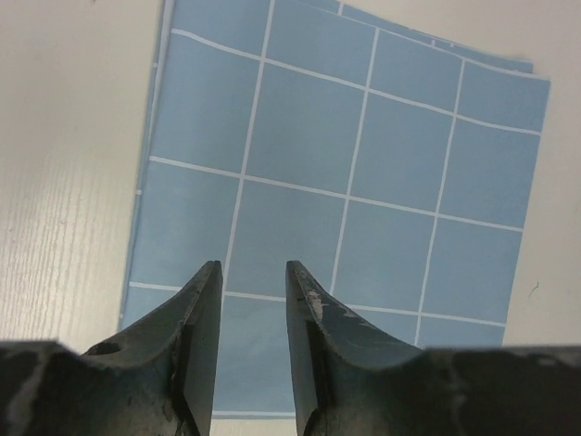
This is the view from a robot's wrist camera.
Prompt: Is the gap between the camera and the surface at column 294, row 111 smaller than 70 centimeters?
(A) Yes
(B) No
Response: A

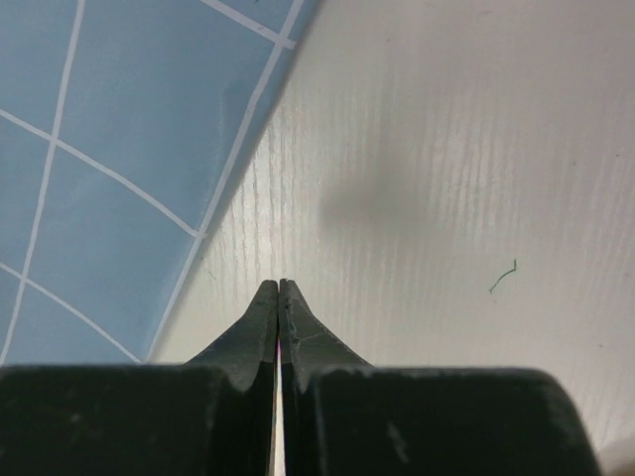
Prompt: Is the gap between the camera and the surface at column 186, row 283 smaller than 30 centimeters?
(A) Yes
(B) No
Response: A

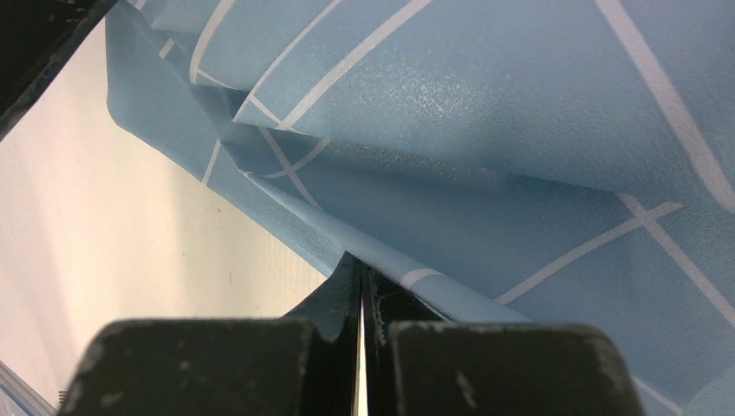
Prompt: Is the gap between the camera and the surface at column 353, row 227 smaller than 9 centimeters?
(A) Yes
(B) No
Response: B

